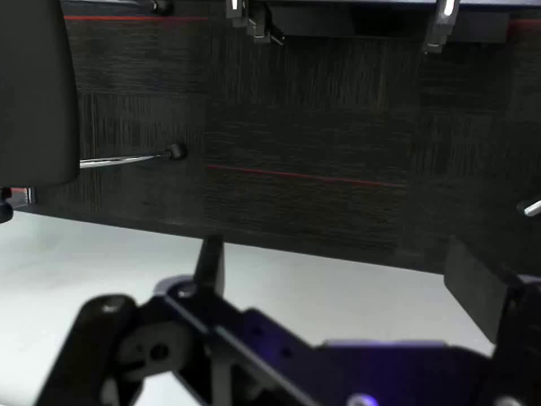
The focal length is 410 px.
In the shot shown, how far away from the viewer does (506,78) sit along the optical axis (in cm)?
107.0

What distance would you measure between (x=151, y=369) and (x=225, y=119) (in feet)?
3.94

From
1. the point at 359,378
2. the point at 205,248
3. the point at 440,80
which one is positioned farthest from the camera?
the point at 440,80

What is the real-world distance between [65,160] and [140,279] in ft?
1.08

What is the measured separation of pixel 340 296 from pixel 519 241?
0.55m

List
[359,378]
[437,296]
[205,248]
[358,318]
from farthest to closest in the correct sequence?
[437,296]
[358,318]
[205,248]
[359,378]

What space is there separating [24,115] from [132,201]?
0.55 metres

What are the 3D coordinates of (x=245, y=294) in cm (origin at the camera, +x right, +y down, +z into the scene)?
(-5.7, 20.6, 92.7)

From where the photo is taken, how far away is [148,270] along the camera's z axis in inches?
41.39

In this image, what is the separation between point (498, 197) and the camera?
1129 millimetres

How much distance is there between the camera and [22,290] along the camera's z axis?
0.91 meters

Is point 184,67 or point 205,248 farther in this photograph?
point 184,67

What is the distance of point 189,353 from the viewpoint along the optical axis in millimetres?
116

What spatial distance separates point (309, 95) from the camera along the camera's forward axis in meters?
1.19

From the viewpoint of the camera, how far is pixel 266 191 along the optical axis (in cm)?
128.7

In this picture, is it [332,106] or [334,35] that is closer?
[334,35]

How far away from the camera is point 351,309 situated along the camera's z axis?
35.37 inches

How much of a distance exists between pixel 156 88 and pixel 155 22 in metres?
0.20

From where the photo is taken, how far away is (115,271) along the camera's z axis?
3.419ft

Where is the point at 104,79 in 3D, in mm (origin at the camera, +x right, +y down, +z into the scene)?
(-549, -409, 1349)

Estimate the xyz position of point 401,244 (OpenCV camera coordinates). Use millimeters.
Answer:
(380, 121, 1216)

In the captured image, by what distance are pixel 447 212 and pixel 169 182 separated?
0.85 meters

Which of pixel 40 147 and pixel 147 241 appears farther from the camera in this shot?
pixel 147 241
